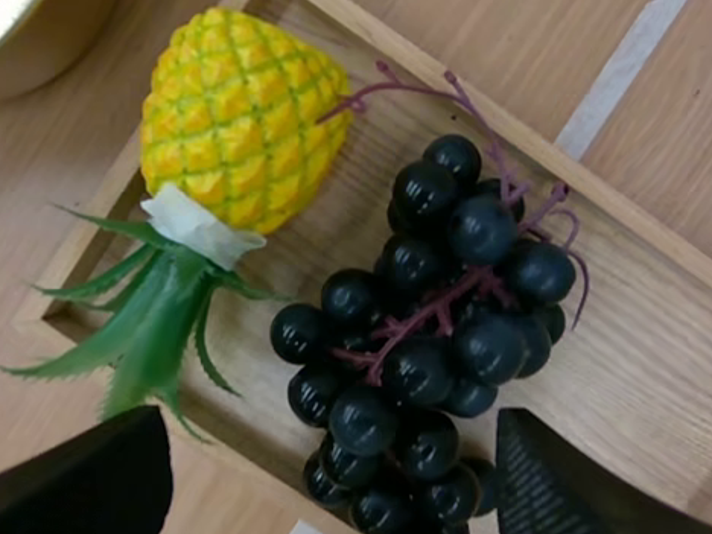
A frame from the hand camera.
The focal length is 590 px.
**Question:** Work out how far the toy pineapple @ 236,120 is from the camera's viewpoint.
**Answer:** 16.3 centimetres or so.

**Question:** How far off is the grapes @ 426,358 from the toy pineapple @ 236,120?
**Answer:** Estimated: 8.5 centimetres.

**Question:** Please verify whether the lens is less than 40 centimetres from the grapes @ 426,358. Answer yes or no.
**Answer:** yes

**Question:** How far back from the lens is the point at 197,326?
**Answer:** The depth is 19.9 centimetres.

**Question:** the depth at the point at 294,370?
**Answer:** 22.6 centimetres.

